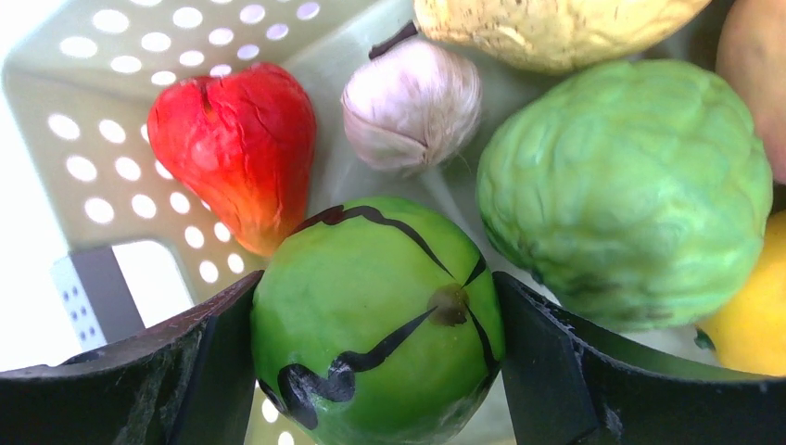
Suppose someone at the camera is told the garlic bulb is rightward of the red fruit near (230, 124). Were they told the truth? yes
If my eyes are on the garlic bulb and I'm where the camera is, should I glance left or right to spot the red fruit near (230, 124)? left
